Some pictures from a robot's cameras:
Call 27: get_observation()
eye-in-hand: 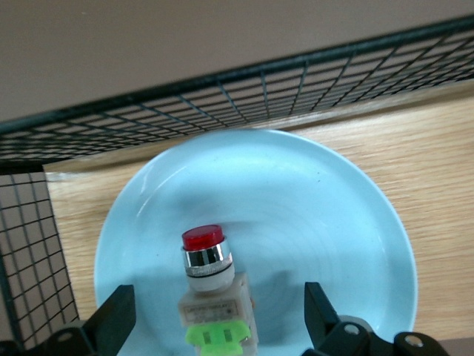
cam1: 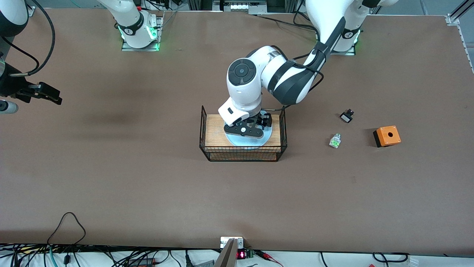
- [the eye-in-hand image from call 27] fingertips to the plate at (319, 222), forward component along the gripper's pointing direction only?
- ~1.3 centimeters.
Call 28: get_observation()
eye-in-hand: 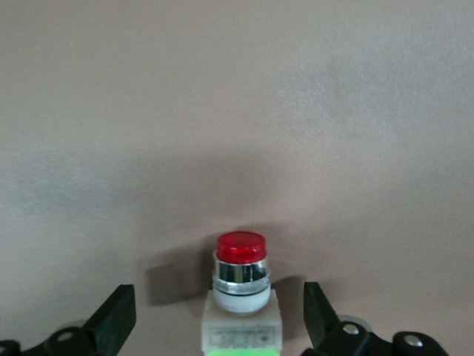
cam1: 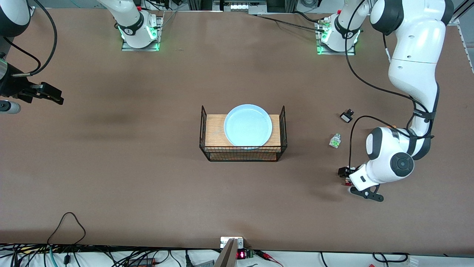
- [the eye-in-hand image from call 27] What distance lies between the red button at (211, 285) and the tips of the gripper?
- ~1.1 centimeters.
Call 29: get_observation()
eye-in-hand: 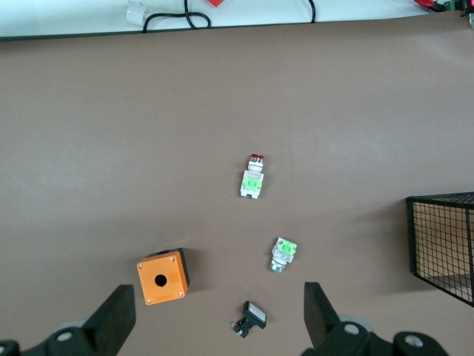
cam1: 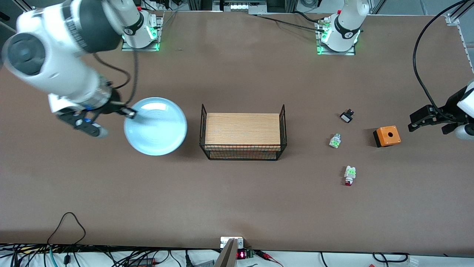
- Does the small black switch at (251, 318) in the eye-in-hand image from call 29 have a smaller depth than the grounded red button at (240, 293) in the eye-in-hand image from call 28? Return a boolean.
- False
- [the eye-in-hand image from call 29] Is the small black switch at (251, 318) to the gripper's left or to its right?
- Right.
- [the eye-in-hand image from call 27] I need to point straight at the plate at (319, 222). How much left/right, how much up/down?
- Right 5.9 centimeters / up 3.6 centimeters.
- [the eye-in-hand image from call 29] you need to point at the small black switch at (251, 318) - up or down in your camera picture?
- Down.
